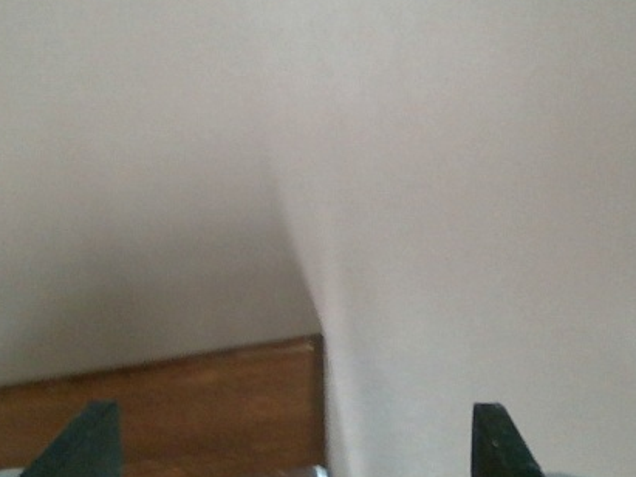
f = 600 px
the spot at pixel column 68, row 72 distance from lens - 50.2 centimetres
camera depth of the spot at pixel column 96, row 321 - 54.4 centimetres
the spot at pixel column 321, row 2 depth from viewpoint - 49.3 centimetres
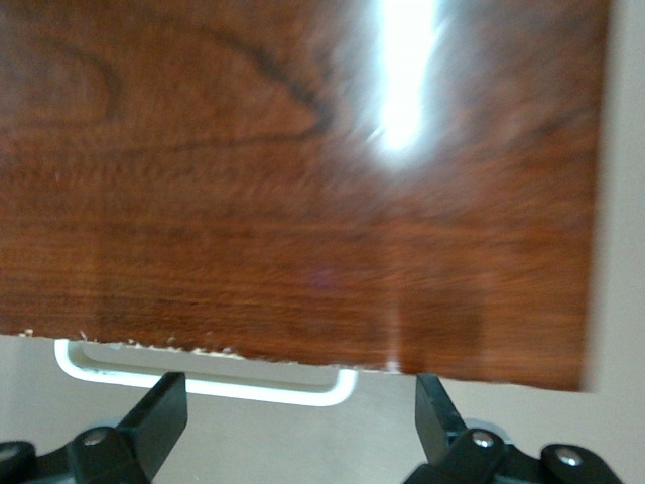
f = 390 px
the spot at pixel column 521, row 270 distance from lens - 15.6 centimetres
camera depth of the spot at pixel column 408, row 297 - 15.7 centimetres
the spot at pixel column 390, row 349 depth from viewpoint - 15.6 centimetres
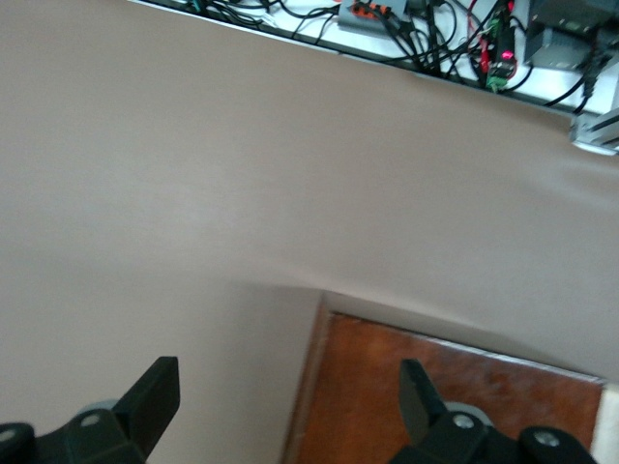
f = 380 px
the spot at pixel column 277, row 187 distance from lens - 55.9 centimetres
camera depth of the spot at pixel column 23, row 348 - 54.2 centimetres
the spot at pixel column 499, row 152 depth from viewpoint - 56.6 centimetres
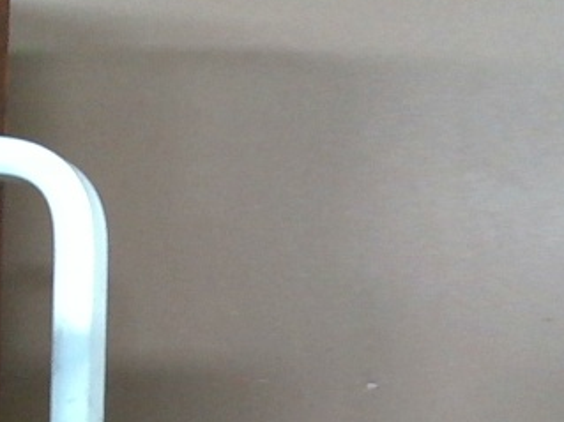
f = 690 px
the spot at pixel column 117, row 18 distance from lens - 29.5 centimetres
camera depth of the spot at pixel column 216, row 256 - 28.1 centimetres
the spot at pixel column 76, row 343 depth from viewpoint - 12.8 centimetres
